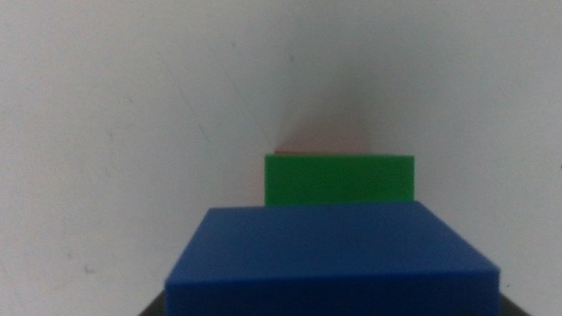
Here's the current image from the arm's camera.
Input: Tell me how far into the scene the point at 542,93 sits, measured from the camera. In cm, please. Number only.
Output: 27.2
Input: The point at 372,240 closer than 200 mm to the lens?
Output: yep
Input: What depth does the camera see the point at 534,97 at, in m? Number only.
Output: 0.273
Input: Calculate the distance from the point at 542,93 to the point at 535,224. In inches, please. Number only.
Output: 2.6
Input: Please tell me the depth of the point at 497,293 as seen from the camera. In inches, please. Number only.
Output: 3.8
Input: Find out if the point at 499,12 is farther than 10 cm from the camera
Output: yep
